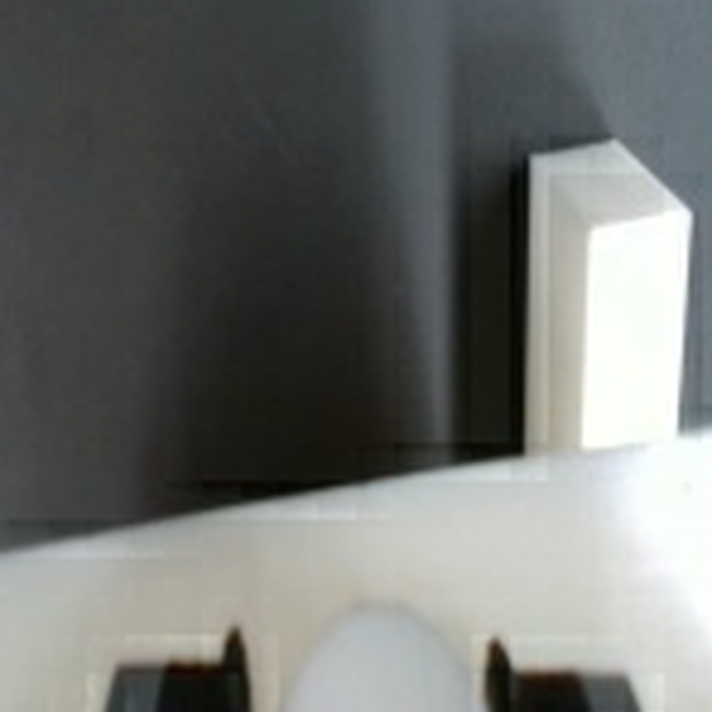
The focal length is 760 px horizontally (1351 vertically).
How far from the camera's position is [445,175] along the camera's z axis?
173mm

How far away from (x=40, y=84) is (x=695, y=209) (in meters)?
0.150

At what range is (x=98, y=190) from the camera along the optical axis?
0.523ft

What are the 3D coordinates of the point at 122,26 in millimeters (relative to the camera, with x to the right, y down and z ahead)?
(-48, -38, 153)

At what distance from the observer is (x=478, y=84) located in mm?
169

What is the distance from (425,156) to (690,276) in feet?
0.230

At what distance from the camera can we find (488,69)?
169 millimetres

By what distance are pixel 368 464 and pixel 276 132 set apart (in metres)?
0.052

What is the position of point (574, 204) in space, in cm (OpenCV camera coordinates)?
(4.5, -1.8, 15.8)

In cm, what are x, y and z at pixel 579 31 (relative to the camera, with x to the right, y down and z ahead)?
(5.0, -4.1, 17.1)

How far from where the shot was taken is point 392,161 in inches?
6.68

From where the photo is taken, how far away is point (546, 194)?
169mm

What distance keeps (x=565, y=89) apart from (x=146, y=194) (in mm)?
94

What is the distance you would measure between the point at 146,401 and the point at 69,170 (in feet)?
0.111

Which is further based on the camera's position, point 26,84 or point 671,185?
point 671,185

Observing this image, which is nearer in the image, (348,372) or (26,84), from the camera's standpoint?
(26,84)

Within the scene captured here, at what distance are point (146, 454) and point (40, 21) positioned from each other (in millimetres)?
59

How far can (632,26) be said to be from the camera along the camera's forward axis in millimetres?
173

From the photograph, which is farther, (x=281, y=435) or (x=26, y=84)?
(x=281, y=435)

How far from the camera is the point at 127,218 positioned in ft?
0.532

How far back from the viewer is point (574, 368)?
0.528ft
